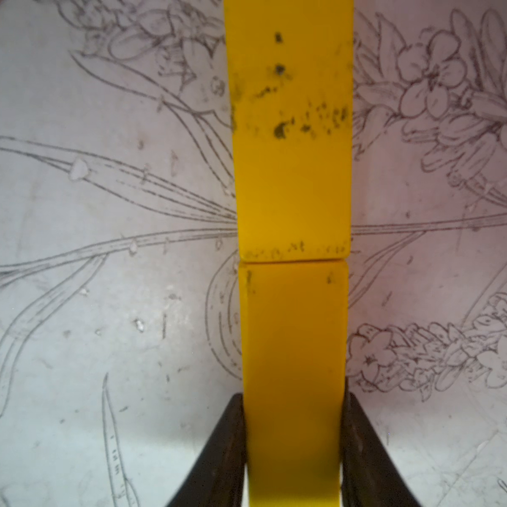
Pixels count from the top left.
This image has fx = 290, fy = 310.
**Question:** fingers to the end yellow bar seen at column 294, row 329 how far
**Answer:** approx 0.034 meters

